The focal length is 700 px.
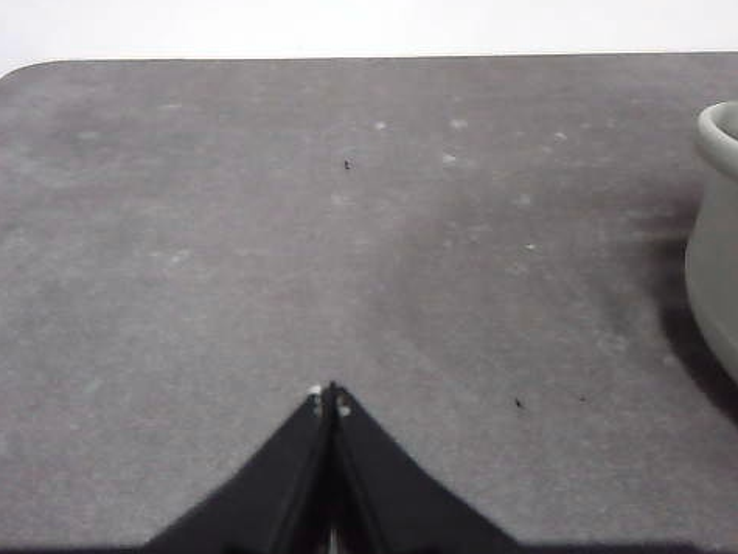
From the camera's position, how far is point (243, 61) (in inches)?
29.11

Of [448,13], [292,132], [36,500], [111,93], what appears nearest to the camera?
[36,500]

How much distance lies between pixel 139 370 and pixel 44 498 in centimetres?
7.5

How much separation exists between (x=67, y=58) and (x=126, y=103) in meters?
0.156

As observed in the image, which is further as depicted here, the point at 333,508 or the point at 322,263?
the point at 322,263

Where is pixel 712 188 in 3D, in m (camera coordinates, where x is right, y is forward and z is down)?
(0.146, 0.311, -0.038)

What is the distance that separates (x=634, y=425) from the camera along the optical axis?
0.301 m

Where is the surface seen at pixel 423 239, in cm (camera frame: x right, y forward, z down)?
(3.3, 42.9, -2.3)

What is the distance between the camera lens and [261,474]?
9.5 centimetres

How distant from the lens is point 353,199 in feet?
1.549

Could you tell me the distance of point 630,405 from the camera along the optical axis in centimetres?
31.1

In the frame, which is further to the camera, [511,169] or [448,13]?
[448,13]

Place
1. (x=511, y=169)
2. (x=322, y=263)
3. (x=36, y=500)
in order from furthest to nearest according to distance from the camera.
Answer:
(x=511, y=169), (x=322, y=263), (x=36, y=500)

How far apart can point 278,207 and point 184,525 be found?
1.276 ft

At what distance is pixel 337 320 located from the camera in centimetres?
36.0

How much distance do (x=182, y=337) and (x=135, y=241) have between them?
0.106m

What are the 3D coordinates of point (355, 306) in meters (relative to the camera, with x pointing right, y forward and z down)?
(-0.007, 0.370, 0.016)

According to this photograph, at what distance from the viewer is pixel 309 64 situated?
0.728 meters

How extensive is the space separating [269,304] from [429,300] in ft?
0.278

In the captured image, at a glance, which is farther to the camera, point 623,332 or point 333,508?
point 623,332

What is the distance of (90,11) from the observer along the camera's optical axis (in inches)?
27.76

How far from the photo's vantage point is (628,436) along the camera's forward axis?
29.6 centimetres

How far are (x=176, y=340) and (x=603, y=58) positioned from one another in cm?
57.3
